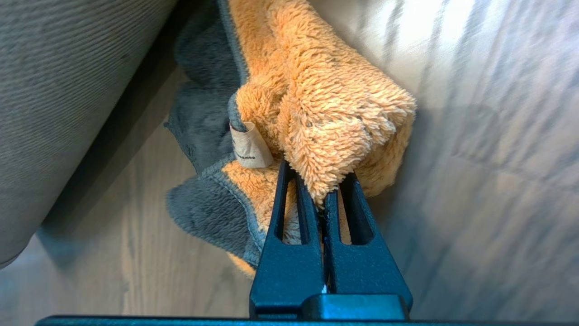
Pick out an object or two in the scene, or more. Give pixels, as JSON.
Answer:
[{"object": "orange cloth", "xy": [326, 104]}]

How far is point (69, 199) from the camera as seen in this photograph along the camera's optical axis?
0.330m

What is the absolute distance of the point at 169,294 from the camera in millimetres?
232

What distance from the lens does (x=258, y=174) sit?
0.139m

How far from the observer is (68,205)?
0.336 meters

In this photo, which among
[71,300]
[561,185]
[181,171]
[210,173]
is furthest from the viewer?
[71,300]

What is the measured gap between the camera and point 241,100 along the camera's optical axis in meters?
0.129

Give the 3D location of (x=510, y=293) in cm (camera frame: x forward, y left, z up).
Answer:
(12.4, -9.5, -5.6)

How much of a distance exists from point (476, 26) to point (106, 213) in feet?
1.030

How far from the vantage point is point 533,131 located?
0.107m

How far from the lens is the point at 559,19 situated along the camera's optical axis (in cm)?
9.9

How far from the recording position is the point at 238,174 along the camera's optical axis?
14.4cm

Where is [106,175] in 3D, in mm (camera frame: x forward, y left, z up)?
(265, 168, -11)

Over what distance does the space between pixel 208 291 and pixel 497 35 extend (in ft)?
0.699

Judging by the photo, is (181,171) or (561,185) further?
(181,171)

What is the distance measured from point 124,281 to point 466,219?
0.968 ft

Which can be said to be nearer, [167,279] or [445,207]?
[445,207]

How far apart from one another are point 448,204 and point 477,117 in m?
0.039
